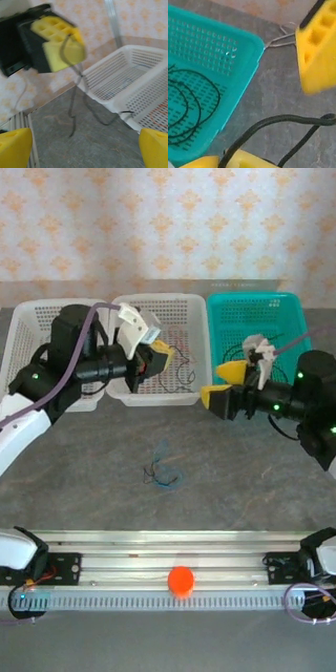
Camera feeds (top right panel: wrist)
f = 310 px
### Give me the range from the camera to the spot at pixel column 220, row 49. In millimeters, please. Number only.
556

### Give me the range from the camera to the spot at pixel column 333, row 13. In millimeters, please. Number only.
184

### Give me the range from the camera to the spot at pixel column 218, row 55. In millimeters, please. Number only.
564

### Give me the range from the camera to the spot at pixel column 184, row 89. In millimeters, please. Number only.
558

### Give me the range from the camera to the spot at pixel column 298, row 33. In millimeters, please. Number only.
190

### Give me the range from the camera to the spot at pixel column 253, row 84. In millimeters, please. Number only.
597

